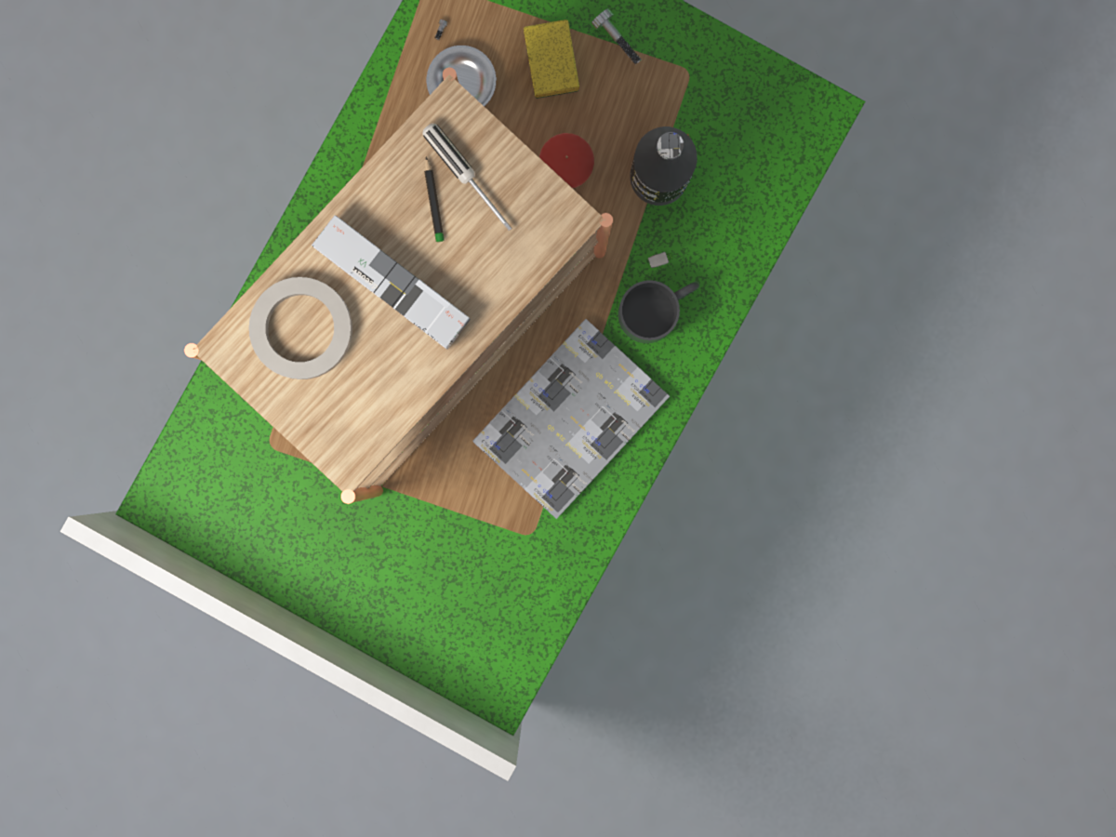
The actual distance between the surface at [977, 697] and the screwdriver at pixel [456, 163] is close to 1.52 m.
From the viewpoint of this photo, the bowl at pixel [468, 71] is 2.96 m away.
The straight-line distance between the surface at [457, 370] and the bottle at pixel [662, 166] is 0.39 m.
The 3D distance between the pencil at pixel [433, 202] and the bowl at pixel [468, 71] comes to 0.47 m.
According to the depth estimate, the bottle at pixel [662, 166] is 2.73 m from the camera.
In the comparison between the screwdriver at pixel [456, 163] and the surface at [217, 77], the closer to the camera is the screwdriver at pixel [456, 163].
